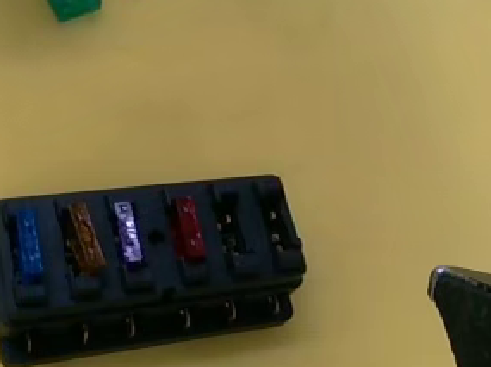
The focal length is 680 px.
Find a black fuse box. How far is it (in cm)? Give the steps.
Location: (87, 273)
Edge pixels: (124, 188), (149, 345)
Size in pixels = √((149 − 124)² + (345 − 188)²) = 159 px
Actual size ≈ 4.6 cm
Distance = focal length × actual size ÷ size in pixels = 680 × 4.6 ÷ 159 = 19.7 cm
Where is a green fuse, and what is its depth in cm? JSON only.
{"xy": [71, 0], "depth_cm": 24.9}
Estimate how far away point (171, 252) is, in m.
0.194
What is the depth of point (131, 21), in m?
0.260
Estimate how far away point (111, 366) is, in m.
0.206
